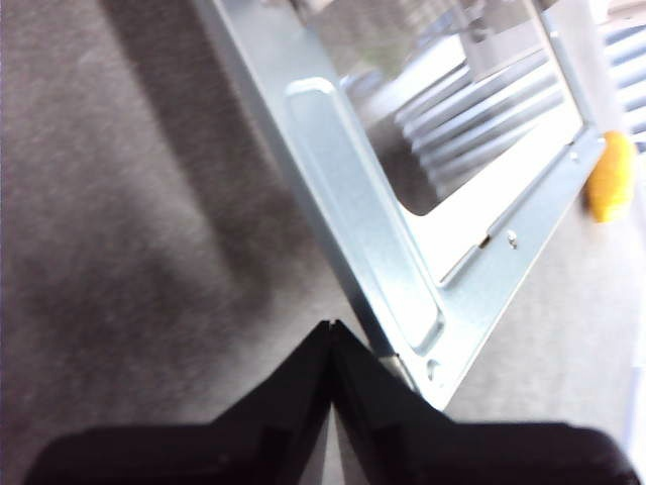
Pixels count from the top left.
What is the distance between the camera and the round orange-brown potato at (x=613, y=177)? Tell me briefly. It's about 44.8 cm away.
In which lateral direction, left or right, does the round orange-brown potato at (x=613, y=177) sit relative to the gripper? Tell me briefly. Right, that's it.
